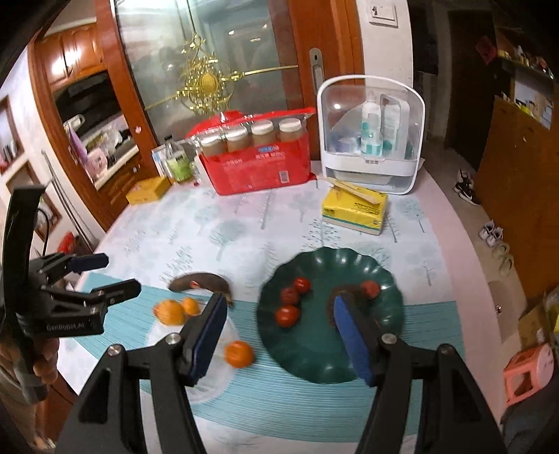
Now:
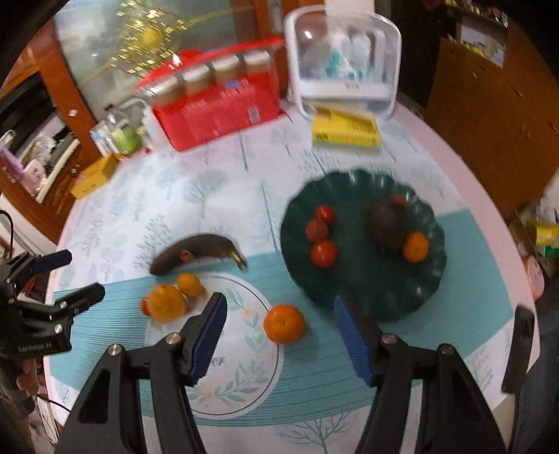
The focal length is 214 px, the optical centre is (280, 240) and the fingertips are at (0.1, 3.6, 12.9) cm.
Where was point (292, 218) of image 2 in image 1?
[275, 281]
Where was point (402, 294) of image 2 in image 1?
[336, 365]
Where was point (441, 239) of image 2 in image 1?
[397, 328]
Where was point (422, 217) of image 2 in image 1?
[387, 305]
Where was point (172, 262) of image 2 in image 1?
[183, 287]
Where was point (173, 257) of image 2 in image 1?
[184, 284]
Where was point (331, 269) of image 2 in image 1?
[288, 329]
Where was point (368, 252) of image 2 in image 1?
[325, 324]
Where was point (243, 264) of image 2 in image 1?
[231, 305]
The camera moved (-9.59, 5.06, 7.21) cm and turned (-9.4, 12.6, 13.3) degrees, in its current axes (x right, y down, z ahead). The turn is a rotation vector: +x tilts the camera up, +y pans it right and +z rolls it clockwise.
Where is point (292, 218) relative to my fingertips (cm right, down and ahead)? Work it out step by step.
Match in image 1: (275, 281)
Lens distortion: small
With the camera's turn undone = (275, 281) rotated by (9.4, -12.6, -13.3) degrees = (233, 252)
Shift in x = 233 - 292 = -59 px
Pixels from centre = 233 - 280 = -47 px
Depth = (focal length * move right - pixels from centre * move ahead) / shift = (214 * (-9.59) - (-47) * 7.21) / (-59) = (-2052.26 - (-338.87)) / (-59) = -1713.39 / (-59) = 29.0 cm
Right of the camera = (x - centre x) * depth / focal length = (292 - 280) * 29.0 / 214 = 1.6 cm
Down from the camera = (y - centre y) * depth / focal length = (218 - 240) * 29.0 / 214 = -3.0 cm
From the fingertips = (right, down, depth) - fingertips = (1.6, -3.0, 29.0) - (0.1, 3.6, 12.9) = (1.5, -6.6, 16.1) cm
If I closed now, would that point be between the fingertips? no
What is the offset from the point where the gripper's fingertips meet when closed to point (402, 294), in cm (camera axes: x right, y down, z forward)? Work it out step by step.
Match in image 1: (336, 365)
Lens distortion: significant, but it mostly cancels in the depth
With the camera's turn undone = (336, 365) rotated by (9.4, -12.6, -13.3) degrees = (306, 309)
Shift in x = 306 - 402 = -96 px
Pixels from centre = 306 - 280 = 26 px
Depth = (focal length * move right - pixels from centre * move ahead) / shift = (214 * (-9.59) - 26 * 7.21) / (-96) = (-2052.26 - 187.46) / (-96) = -2239.72 / (-96) = 23.3 cm
Right of the camera ~ 15.5 cm
Down from the camera ~ 6.8 cm
From the fingertips = (right, down, depth) - fingertips = (15.5, 6.8, 23.3) - (0.1, 3.6, 12.9) = (15.4, 3.2, 10.4) cm
If I closed now, would that point be between the fingertips? no
